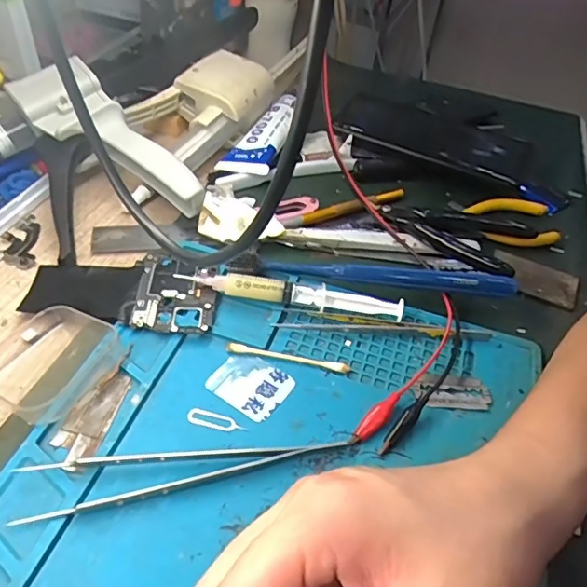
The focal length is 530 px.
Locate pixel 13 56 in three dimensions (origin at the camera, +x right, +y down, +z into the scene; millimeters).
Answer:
(-243, -205, 460)

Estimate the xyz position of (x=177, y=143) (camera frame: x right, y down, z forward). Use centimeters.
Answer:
(-10.6, -13.8, 48.6)

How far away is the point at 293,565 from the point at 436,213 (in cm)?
29.6

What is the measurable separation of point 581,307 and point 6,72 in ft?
1.660

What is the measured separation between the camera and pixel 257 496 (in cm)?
25.1

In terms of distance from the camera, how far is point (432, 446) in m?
0.277

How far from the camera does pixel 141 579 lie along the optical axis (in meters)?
0.222

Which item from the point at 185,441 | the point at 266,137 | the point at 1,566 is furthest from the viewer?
the point at 266,137

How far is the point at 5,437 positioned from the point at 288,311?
166 millimetres

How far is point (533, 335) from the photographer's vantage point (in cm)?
33.7

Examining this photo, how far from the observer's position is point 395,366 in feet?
1.022

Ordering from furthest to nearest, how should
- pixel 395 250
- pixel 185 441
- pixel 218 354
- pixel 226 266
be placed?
pixel 395 250
pixel 226 266
pixel 218 354
pixel 185 441

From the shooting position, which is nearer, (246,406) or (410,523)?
(410,523)

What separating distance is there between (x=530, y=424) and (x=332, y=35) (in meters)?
0.504

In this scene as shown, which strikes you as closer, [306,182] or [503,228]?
[503,228]

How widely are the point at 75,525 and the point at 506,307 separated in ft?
0.924

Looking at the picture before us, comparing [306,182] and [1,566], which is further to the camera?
[306,182]

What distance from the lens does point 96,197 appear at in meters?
0.411

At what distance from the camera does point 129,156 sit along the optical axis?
0.374m

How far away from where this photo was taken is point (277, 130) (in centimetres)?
44.3

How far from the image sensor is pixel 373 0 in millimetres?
1192

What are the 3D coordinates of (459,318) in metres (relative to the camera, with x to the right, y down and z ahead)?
(0.106, 0.016, 0.339)

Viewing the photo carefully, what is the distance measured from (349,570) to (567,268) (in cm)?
31.0
